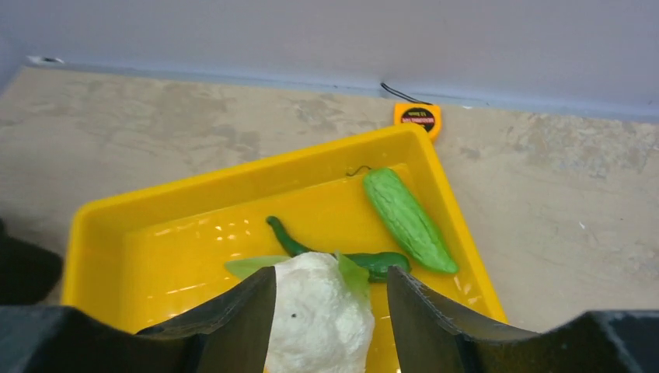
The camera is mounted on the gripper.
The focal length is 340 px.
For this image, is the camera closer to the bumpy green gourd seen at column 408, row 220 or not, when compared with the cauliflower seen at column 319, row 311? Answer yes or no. No.
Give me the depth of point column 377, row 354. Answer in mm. Around 313 millimeters.
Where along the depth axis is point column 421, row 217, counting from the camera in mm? Around 325 millimeters.
